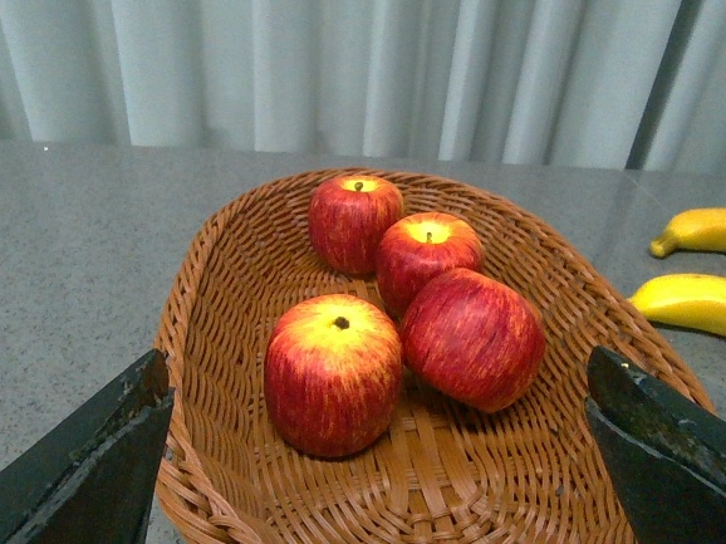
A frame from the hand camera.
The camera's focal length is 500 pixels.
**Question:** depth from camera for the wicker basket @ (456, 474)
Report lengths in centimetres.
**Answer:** 23.5 cm

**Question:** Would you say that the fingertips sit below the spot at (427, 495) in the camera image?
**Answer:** no

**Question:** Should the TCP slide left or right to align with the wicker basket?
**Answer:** right

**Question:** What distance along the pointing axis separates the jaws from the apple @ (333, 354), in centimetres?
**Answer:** 8.9 cm

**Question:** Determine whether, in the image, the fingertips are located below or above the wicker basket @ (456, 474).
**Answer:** above

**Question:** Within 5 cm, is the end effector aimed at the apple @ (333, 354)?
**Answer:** no

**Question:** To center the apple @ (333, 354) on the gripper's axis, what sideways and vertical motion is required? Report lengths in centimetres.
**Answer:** left 0.6 cm, down 8.3 cm

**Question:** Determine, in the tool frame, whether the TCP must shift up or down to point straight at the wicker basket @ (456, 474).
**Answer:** down

